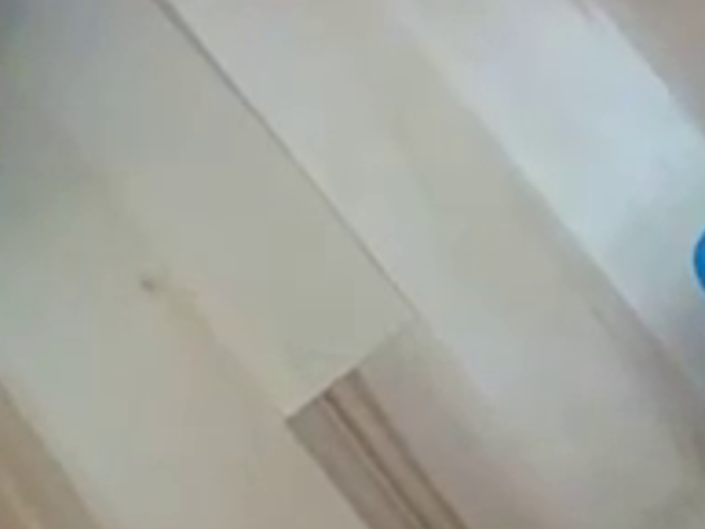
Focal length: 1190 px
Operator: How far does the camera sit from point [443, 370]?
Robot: That's 0.307 m.
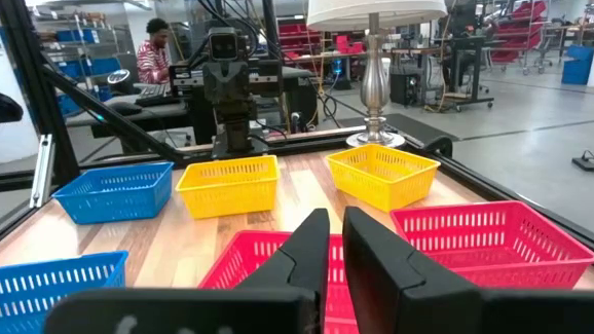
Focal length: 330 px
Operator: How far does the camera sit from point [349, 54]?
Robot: That's 3.839 m.
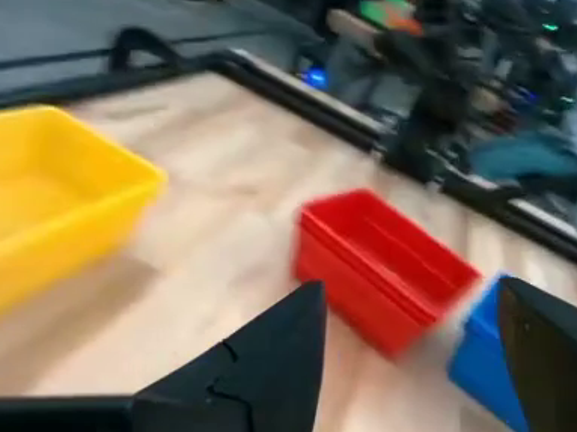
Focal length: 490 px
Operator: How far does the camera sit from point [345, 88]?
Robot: That's 2.480 m.
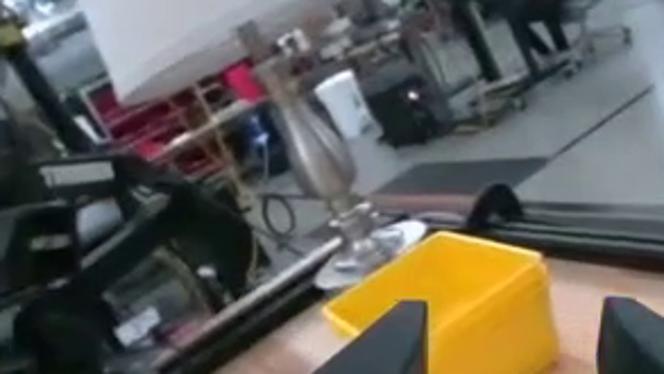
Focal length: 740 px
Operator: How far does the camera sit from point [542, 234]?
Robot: That's 0.623 m.
